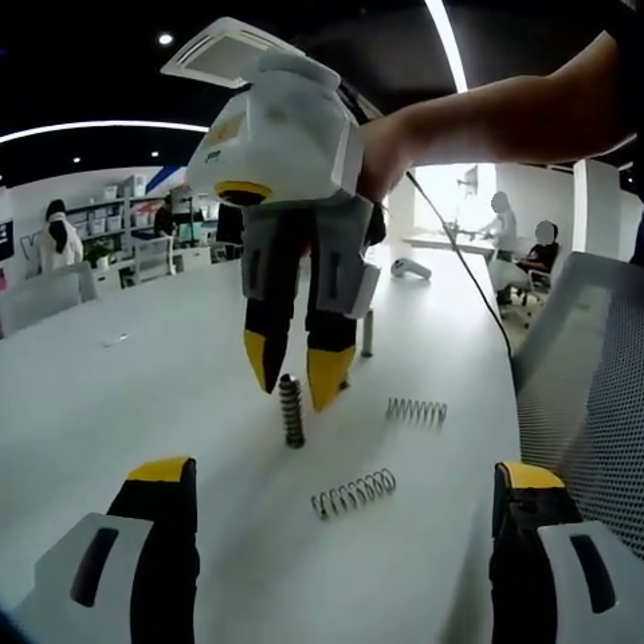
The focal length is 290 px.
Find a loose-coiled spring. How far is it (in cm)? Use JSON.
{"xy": [401, 408], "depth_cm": 25.1}
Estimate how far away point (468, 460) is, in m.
0.186
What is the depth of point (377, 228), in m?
0.157
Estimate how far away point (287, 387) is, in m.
0.184
